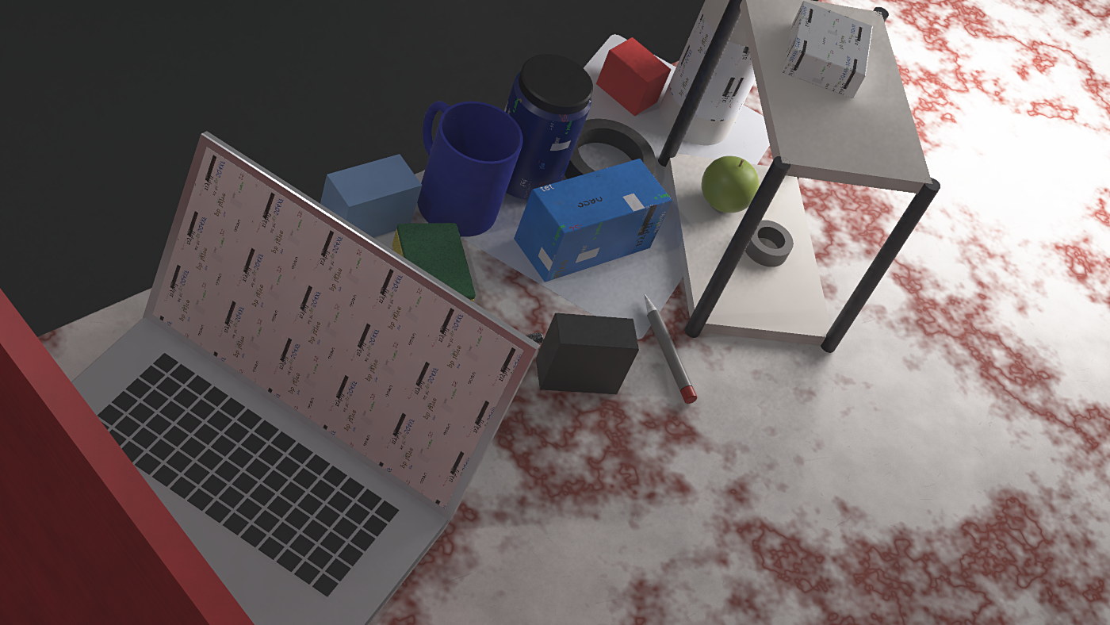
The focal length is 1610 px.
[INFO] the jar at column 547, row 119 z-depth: 1.65 m.
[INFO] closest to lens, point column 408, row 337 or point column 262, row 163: Point column 408, row 337.
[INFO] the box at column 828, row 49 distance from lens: 1.57 m.
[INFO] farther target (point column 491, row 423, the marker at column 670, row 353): The marker at column 670, row 353.
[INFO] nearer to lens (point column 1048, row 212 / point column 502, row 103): Point column 1048, row 212.
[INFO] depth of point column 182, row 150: 2.72 m.
